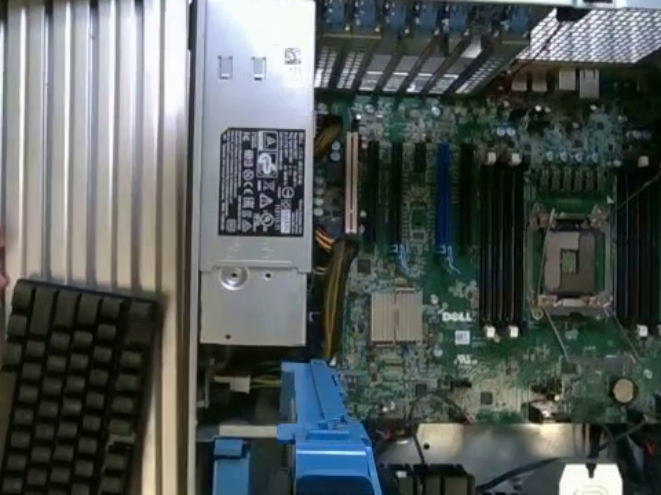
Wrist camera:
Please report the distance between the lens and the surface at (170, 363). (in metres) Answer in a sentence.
The depth is 0.469 meters.
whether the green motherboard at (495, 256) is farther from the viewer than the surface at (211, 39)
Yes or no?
Yes
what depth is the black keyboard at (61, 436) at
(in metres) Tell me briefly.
Looks like 0.427 meters.
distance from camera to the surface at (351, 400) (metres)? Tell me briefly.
Maybe 0.468 meters.
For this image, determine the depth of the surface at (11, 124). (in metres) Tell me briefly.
0.469 meters.
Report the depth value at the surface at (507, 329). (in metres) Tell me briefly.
Estimated at 0.476 meters.
